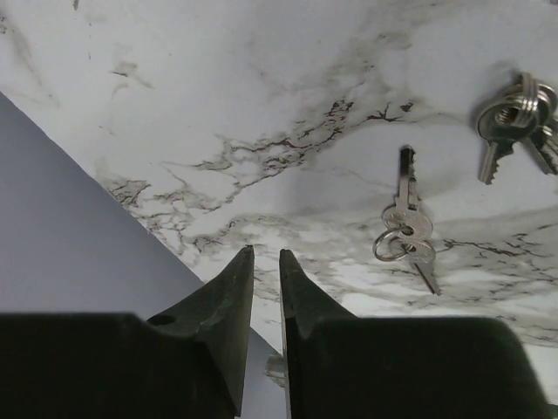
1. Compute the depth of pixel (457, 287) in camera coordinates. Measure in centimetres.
Maybe 16.2 cm.
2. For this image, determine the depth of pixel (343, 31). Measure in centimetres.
Its depth is about 9.7 cm.
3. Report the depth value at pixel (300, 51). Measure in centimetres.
Maybe 10.5 cm.
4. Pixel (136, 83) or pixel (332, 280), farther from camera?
Pixel (332, 280) is further away.
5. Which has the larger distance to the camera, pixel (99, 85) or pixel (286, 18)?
It's pixel (99, 85).
